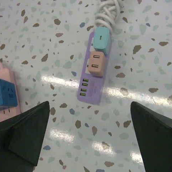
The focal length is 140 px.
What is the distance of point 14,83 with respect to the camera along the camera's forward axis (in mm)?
372

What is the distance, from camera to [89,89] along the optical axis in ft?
0.992

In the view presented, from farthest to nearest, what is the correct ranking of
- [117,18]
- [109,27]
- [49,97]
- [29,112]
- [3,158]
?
[49,97], [117,18], [109,27], [29,112], [3,158]

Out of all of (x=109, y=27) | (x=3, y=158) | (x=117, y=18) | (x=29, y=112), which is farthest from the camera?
(x=117, y=18)

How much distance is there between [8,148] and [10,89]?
0.279 meters

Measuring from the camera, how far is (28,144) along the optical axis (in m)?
0.102

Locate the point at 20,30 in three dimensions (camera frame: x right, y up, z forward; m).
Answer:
(-0.184, 0.155, 0.401)

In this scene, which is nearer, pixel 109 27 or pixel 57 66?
pixel 109 27

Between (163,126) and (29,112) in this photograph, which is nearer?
(163,126)

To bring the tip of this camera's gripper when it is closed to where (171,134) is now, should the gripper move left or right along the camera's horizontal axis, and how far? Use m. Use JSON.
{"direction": "right", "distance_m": 0.041}

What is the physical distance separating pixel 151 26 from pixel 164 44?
0.053 metres

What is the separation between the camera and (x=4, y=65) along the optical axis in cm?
38.5

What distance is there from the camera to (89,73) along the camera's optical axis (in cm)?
30.7

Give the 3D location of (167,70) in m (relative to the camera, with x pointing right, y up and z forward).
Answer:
(0.178, 0.033, 0.300)

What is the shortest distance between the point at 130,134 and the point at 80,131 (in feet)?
0.375

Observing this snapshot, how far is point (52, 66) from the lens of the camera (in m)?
0.364

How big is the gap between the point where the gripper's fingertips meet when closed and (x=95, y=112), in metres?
0.180

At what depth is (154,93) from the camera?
11.81 inches

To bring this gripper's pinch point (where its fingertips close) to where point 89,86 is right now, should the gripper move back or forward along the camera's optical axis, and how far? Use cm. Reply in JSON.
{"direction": "forward", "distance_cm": 15.4}

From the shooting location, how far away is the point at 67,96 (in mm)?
344

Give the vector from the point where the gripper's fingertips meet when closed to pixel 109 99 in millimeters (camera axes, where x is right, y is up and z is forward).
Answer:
(50, -10, 171)

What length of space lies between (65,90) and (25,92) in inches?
4.36

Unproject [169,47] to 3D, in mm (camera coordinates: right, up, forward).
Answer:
(184, 86, 305)

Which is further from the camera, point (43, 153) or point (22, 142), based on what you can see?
point (43, 153)

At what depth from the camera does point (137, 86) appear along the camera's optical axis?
310mm

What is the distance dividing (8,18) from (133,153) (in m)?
0.489

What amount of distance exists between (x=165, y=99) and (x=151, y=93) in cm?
3.0
